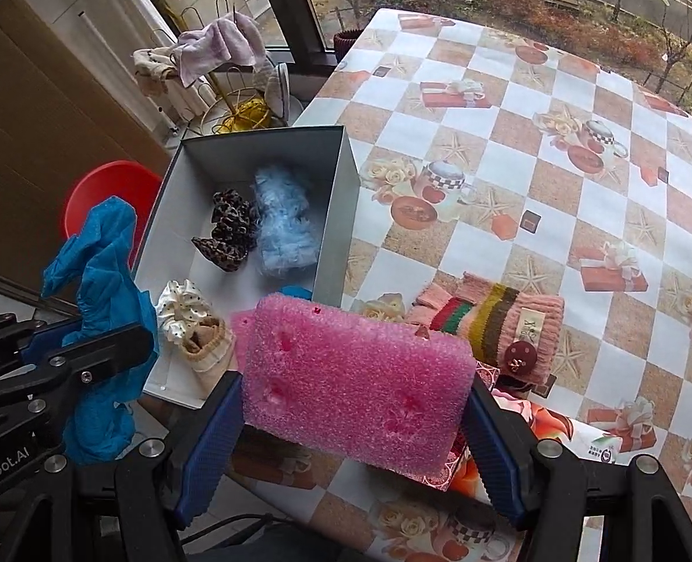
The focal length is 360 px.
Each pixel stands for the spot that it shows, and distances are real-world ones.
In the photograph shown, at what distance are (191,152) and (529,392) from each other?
462 millimetres

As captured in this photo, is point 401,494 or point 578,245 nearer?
point 401,494

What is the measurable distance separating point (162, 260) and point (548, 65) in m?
0.604

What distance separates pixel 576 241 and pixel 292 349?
14.44 inches

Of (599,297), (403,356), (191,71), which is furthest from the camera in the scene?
(191,71)

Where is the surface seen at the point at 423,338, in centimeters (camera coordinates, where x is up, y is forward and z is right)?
(-1.7, 10.6, 2.3)

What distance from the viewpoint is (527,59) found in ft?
1.392

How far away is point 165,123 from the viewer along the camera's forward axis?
127.2 centimetres

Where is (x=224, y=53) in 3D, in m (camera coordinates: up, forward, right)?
(0.576, 0.740, -0.309)

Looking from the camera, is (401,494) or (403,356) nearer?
(403,356)

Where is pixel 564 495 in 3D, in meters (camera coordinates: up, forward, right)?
(-0.045, 0.055, 0.046)

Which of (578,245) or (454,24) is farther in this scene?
(454,24)

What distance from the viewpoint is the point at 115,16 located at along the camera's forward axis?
2.511 feet

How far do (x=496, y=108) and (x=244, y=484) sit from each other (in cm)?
55.4

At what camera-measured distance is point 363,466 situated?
0.314 meters

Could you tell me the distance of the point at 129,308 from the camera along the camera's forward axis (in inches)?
5.52

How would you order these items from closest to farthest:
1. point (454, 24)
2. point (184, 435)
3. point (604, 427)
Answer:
1. point (184, 435)
2. point (604, 427)
3. point (454, 24)

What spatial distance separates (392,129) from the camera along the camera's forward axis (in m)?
0.434

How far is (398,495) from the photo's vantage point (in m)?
0.297

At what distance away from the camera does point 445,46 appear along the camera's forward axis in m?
0.465

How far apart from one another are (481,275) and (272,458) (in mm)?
287

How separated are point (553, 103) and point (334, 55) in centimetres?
88.4

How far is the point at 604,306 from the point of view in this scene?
1.028ft
